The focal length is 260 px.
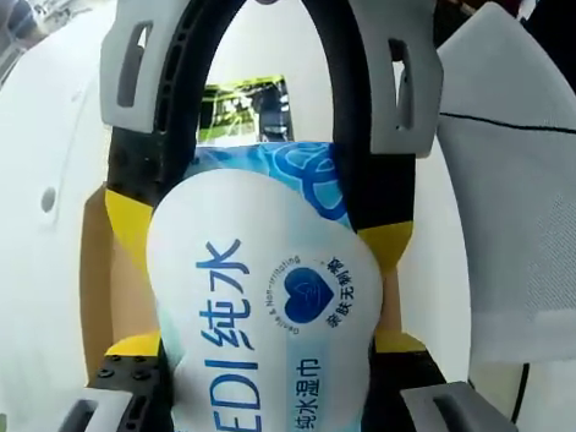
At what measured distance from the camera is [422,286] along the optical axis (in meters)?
0.26

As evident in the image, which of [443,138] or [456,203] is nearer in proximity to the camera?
[456,203]

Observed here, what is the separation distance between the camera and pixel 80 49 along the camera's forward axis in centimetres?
38.0

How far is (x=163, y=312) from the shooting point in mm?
75

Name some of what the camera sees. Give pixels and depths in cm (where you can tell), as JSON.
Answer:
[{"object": "open brown shoe box", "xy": [98, 290], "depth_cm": 22.3}, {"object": "grey mesh chair", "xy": [532, 218]}]

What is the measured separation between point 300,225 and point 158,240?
4.5 centimetres

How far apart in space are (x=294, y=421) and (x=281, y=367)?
0.88 inches

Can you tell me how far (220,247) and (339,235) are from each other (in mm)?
35

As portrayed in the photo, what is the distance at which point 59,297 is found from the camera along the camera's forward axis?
0.792 feet

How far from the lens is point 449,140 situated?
314mm

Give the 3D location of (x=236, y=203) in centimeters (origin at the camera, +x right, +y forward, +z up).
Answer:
(-1.5, 7.4, 0.4)

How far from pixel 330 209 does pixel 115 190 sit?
7.1cm

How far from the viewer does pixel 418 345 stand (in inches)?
3.25

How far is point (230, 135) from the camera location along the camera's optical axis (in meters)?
0.30

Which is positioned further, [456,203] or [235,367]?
[456,203]

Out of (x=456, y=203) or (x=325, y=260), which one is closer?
(x=325, y=260)

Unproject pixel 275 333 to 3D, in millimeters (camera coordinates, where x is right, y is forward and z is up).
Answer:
(-3, 71, -34)

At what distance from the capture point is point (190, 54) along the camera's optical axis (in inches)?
2.40
